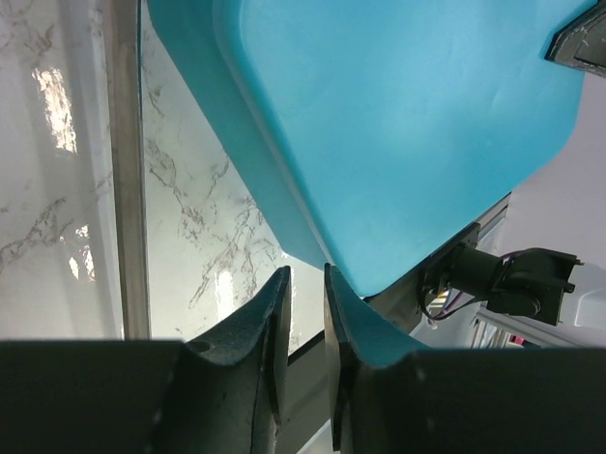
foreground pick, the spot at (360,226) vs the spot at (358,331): The spot at (358,331)
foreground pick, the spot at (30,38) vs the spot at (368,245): The spot at (30,38)
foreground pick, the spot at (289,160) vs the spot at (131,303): The spot at (289,160)
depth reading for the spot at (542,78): 194 millimetres
